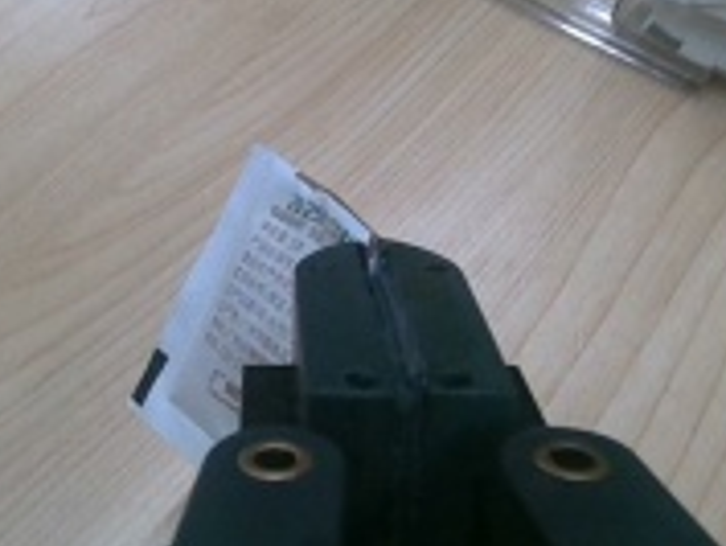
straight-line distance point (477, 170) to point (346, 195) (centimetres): 3.4
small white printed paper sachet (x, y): (239, 305)
